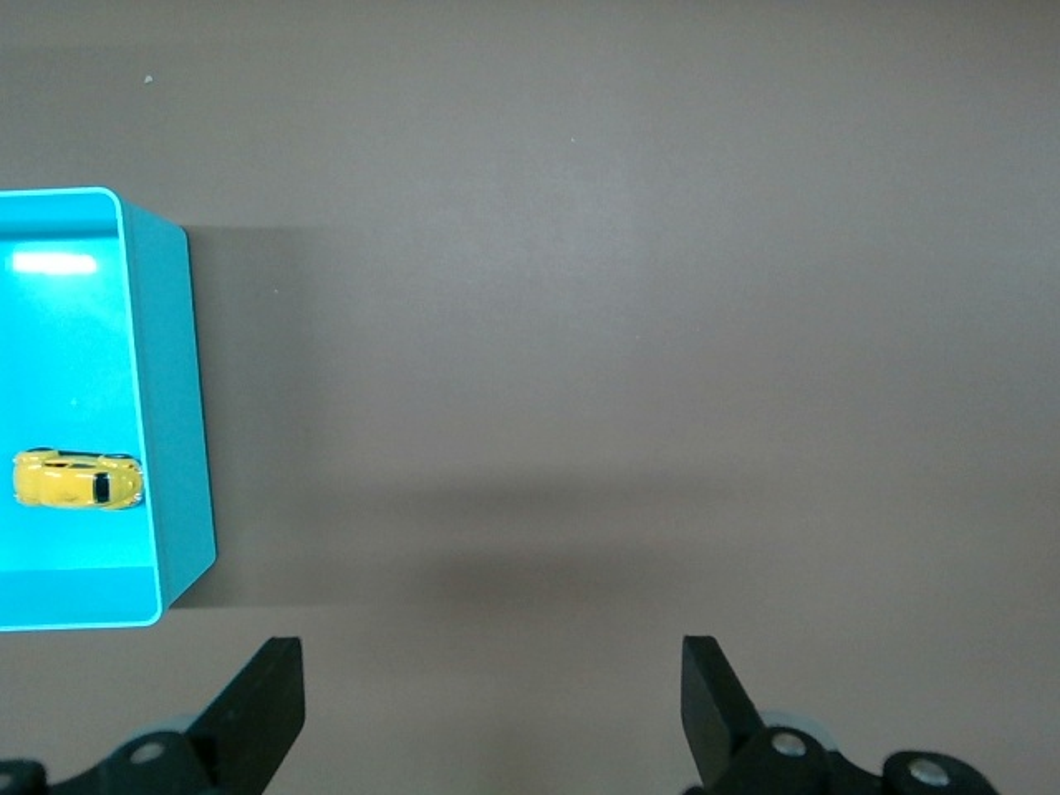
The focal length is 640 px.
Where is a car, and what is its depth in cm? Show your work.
Position in the image: (78, 481)
Opposite edges: (77, 507), (80, 454)
Size in pixels = sqrt((80 - 77)**2 + (507 - 454)**2) = 53 px
True size ~ 4.5 cm
Distance from the camera = focal length * true size / size in pixels = 640 * 4.5 / 53 = 54.3 cm
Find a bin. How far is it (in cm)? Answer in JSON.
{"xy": [179, 414], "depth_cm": 51.8}
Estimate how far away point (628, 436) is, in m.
0.560
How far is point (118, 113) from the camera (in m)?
0.531
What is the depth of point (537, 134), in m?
0.530
